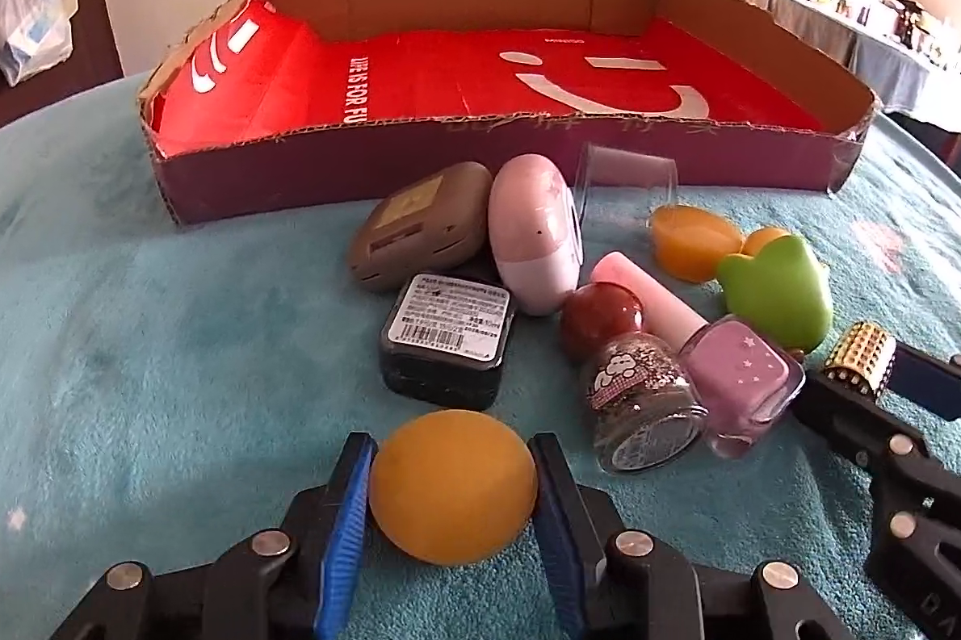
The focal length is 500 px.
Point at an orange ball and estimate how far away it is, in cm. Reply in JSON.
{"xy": [455, 482], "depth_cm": 10.4}
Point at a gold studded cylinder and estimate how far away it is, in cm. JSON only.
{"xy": [858, 361], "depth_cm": 11.8}
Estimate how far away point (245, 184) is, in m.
0.18
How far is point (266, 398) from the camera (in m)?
0.14
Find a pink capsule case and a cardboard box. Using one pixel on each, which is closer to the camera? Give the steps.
Pink capsule case: pixel (535, 244), depth ≈ 13.6 cm
Cardboard box: pixel (293, 99), depth ≈ 26.3 cm
Depths: 13.6 < 26.3
Answer: pink capsule case
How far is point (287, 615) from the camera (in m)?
0.07
